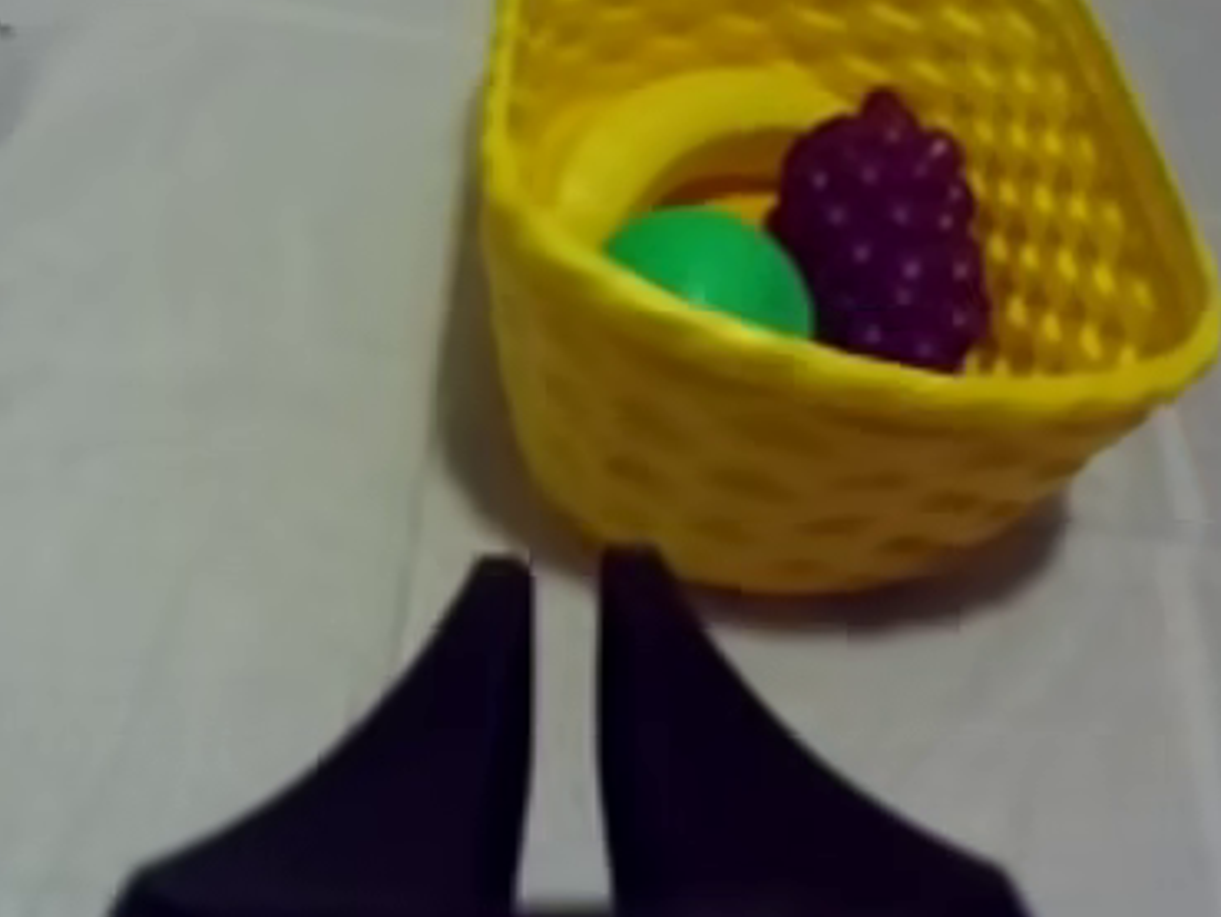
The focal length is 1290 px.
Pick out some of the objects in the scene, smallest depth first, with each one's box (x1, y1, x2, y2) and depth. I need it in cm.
1. green ball: [606, 205, 814, 338], 33.1 cm
2. purple grape bunch: [768, 89, 989, 371], 36.4 cm
3. yellow banana: [553, 66, 847, 242], 39.2 cm

